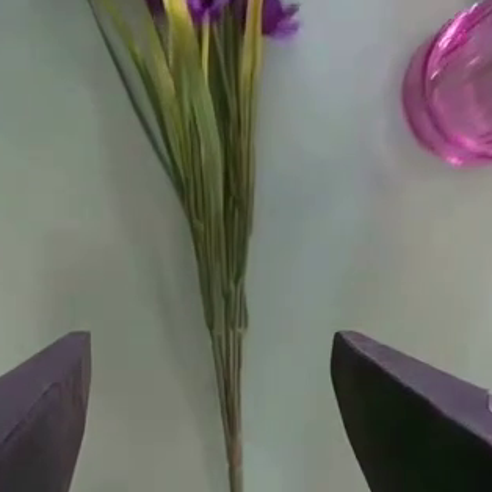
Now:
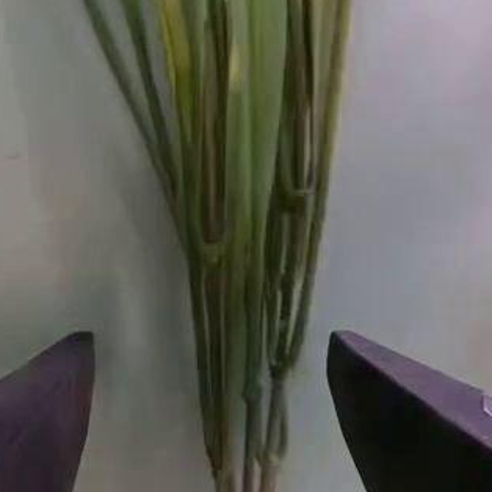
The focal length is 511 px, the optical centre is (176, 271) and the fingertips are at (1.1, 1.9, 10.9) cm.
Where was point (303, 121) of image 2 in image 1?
[238, 151]
